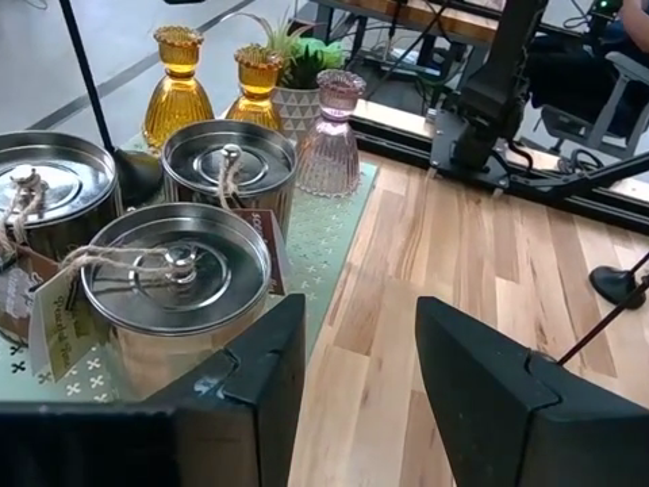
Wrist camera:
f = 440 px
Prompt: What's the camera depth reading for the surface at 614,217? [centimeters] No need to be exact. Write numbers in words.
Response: Sixty-eight centimetres.

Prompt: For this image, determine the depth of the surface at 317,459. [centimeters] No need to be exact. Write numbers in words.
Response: Thirty-five centimetres.

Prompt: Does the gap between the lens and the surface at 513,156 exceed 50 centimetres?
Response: Yep.

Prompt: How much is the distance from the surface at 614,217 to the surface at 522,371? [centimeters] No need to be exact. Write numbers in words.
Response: Seventy-five centimetres.

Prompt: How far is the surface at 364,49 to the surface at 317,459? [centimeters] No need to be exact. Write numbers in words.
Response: Two hundred eighty-six centimetres.

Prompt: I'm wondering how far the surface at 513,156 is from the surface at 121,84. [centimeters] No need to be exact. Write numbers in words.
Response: Two hundred thirty-three centimetres.

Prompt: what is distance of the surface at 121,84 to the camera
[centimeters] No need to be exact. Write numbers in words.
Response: Two hundred forty-three centimetres.

